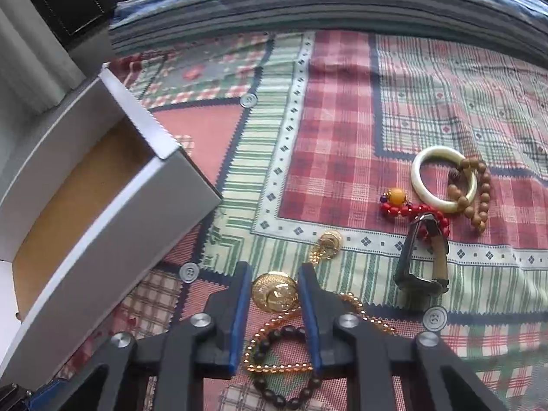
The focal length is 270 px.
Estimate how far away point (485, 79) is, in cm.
27.8
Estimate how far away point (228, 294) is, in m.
0.10
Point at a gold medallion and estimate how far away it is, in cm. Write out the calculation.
Location: (274, 291)
Opposite edges: (272, 271), (277, 313)
Size in pixels = √((277 − 272)² + (313 − 271)²) = 42 px
True size ≈ 2.0 cm
Distance from the camera = focal length × true size ÷ size in pixels = 270 × 2.0 ÷ 42 = 12.9 cm
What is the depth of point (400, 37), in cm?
34.7
